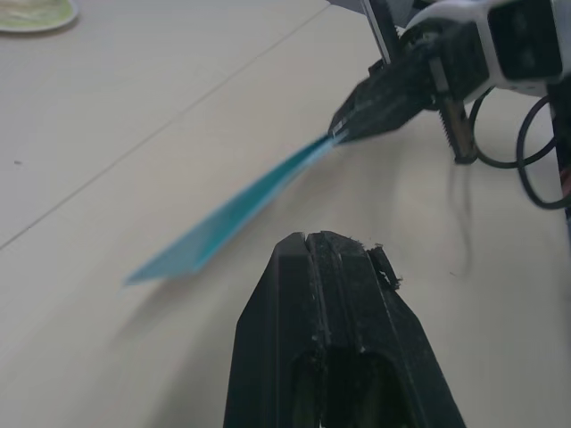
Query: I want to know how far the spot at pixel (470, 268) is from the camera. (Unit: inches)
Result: 11.0 in
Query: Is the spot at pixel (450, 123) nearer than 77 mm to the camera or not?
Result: no
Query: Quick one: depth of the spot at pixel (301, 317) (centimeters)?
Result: 6.1 cm
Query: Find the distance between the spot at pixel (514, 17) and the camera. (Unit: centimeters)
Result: 16.5 cm
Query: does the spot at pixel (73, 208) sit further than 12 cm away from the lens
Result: yes
